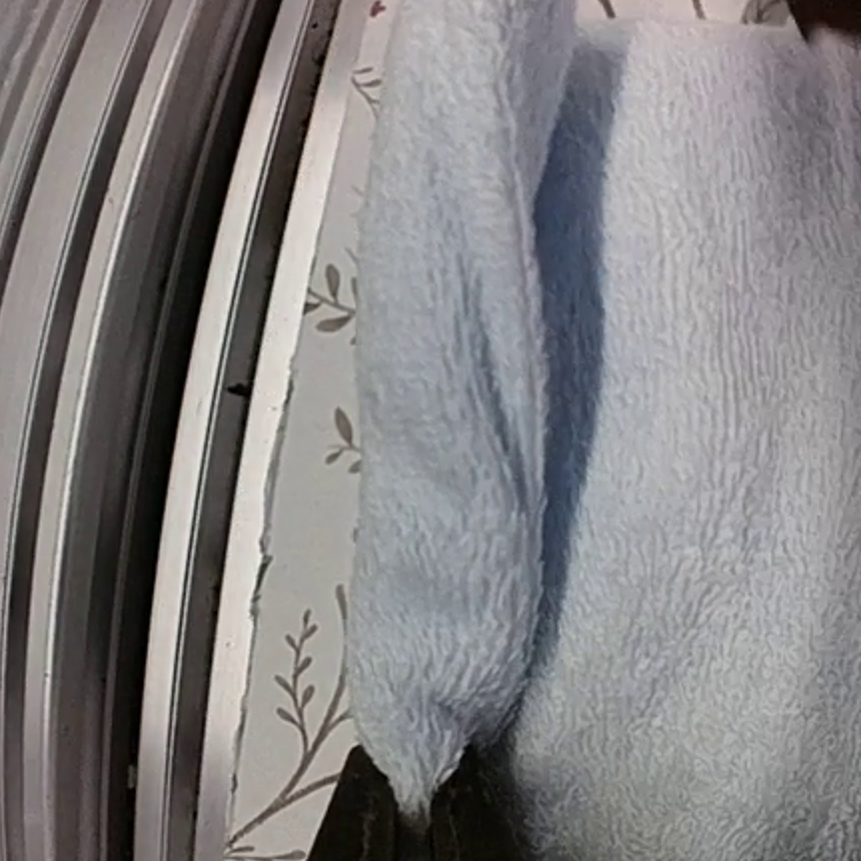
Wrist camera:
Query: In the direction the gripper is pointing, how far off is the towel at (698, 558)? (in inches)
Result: ~0.5 in
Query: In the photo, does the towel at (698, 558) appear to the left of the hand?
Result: nope
